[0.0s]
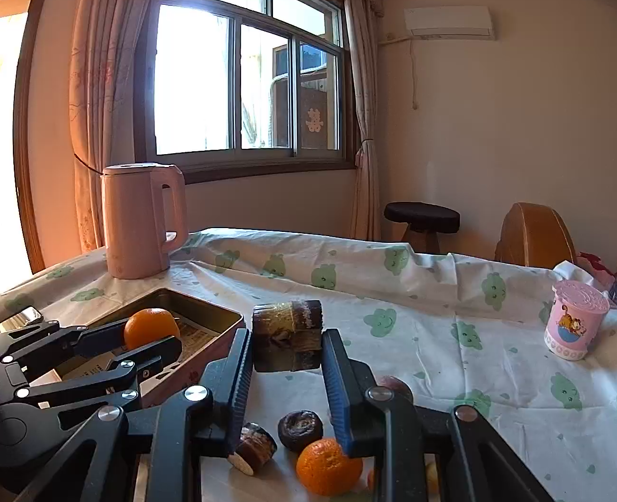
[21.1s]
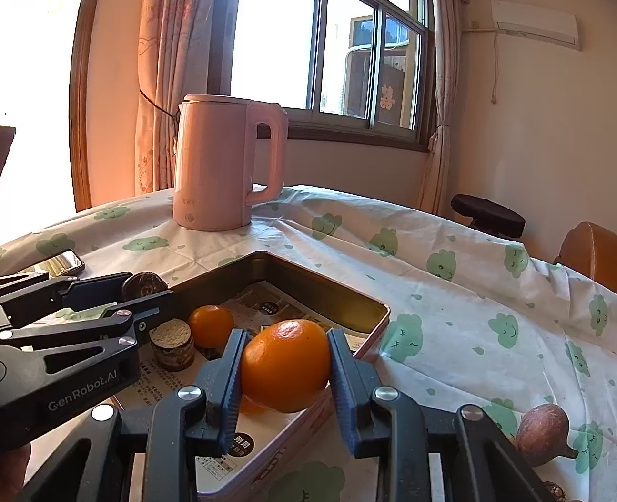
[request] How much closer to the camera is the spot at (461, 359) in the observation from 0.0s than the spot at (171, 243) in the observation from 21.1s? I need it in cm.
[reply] 9.4 centimeters
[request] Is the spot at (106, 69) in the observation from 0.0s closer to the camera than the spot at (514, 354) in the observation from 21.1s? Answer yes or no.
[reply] No
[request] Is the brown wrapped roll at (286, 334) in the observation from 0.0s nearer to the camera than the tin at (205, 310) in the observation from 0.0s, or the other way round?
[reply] The brown wrapped roll
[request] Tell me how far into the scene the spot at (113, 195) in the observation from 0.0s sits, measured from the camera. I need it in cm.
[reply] Roughly 43.8 centimeters
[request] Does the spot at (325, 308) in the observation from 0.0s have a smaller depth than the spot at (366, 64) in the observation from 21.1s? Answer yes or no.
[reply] Yes
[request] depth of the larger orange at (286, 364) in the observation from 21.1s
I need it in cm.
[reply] Roughly 9.3 centimeters
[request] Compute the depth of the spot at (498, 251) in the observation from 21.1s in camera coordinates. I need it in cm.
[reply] Roughly 36.6 centimeters
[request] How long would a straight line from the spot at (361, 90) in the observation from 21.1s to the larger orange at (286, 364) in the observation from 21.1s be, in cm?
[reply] Roughly 192.1 centimeters
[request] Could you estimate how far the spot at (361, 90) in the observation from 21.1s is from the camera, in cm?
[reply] Roughly 165.3 centimeters
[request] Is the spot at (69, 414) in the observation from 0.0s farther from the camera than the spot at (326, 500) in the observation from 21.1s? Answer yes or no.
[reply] No
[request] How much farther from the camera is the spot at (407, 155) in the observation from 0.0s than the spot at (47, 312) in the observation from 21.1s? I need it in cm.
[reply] 227.7 centimeters
